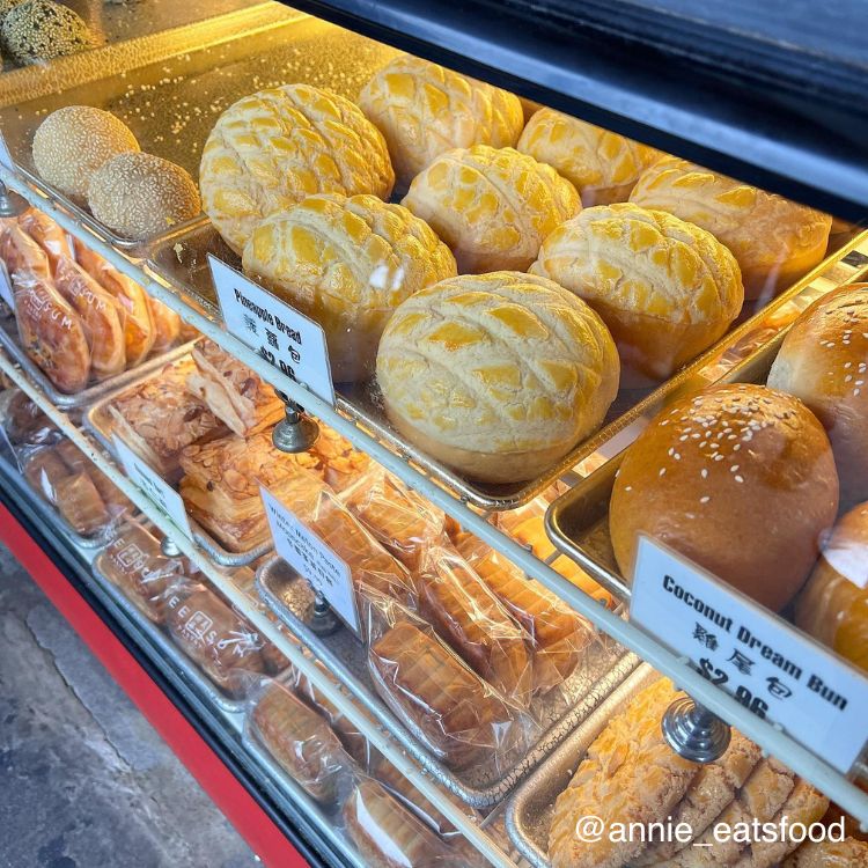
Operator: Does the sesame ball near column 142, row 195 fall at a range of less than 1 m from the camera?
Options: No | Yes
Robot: Yes
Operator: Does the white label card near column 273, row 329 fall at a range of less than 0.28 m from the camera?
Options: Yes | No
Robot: No
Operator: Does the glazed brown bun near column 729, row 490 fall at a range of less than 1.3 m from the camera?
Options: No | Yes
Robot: Yes
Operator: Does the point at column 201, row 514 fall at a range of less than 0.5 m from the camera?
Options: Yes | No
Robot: No
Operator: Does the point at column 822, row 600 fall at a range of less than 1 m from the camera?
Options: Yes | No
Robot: Yes
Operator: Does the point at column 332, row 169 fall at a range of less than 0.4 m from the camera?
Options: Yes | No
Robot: No
